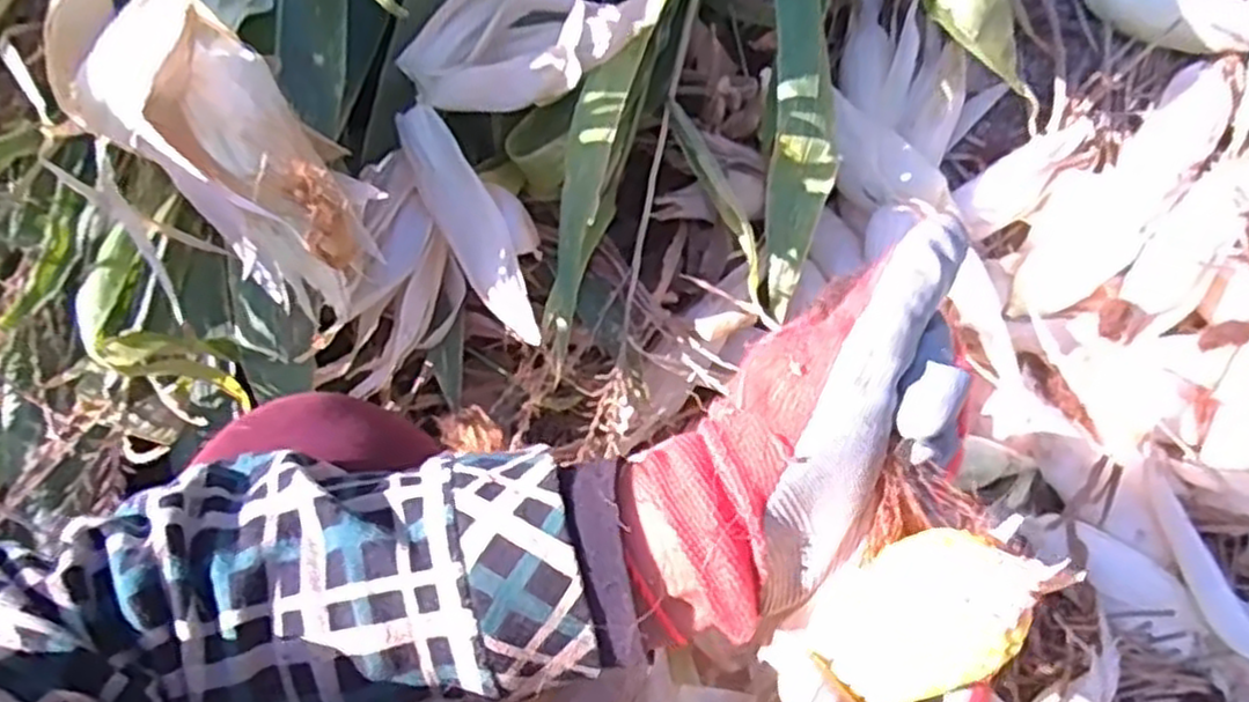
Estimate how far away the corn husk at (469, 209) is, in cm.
56.7
